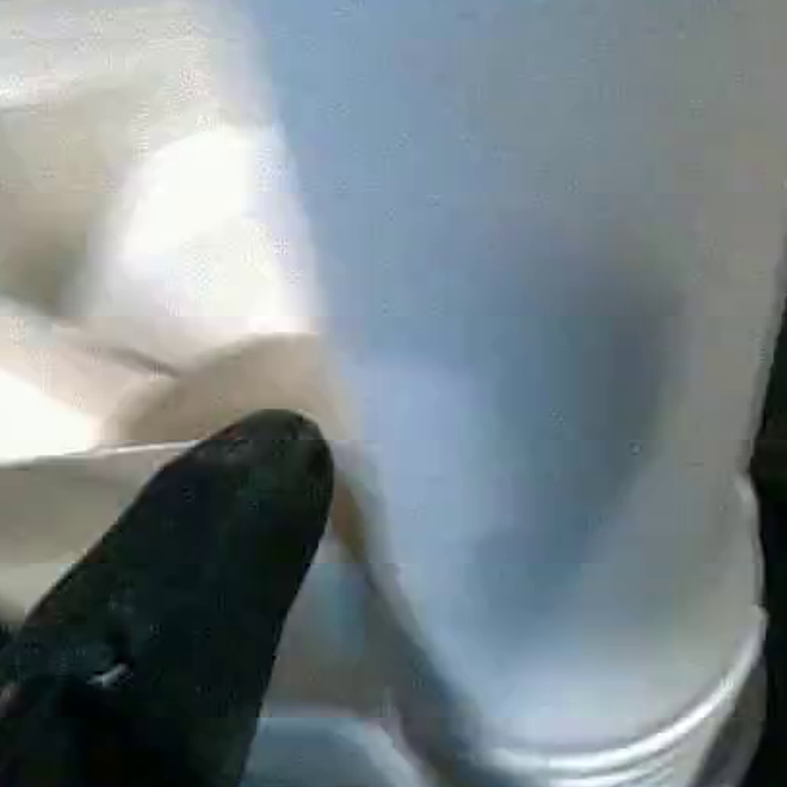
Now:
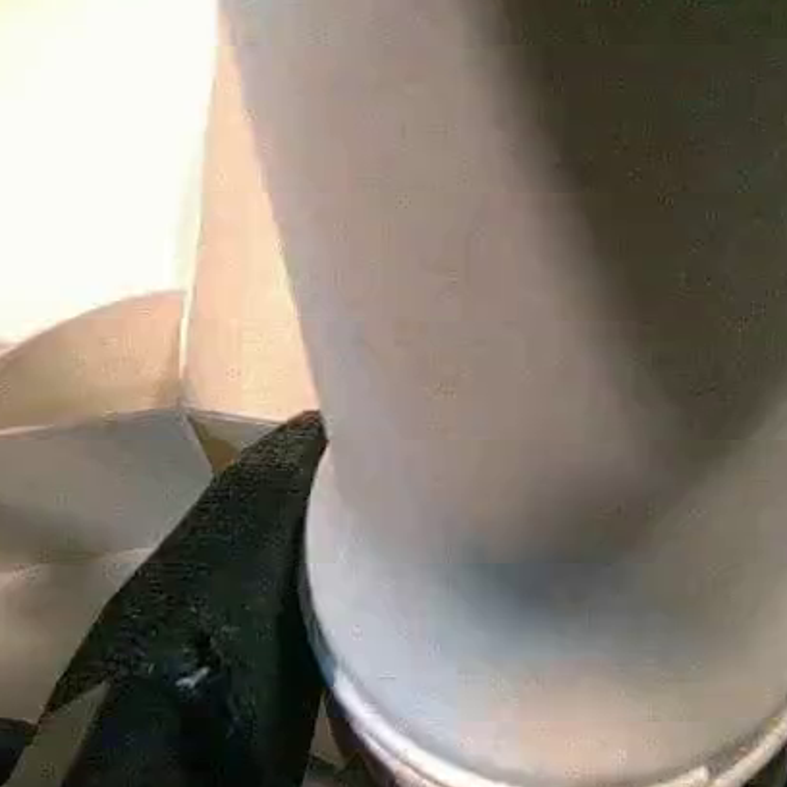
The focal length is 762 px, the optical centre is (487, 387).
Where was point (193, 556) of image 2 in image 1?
on the gripper
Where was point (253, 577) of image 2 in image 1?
on the gripper
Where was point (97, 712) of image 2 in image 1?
on the gripper
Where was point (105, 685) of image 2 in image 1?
on the gripper
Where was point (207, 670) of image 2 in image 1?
on the gripper
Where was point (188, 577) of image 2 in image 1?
on the gripper
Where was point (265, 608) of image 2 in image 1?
on the gripper
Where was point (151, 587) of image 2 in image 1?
on the gripper
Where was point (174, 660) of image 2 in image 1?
on the gripper
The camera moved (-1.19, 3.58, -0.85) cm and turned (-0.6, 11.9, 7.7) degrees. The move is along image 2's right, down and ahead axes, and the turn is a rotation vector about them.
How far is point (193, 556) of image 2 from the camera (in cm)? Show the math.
Same point in image 1: it moves with the camera, so can't triangulate
Estimated depth ≈ 7.3 cm
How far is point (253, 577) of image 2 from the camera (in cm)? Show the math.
Same point in image 1: it moves with the camera, so can't triangulate
Estimated depth ≈ 7.2 cm
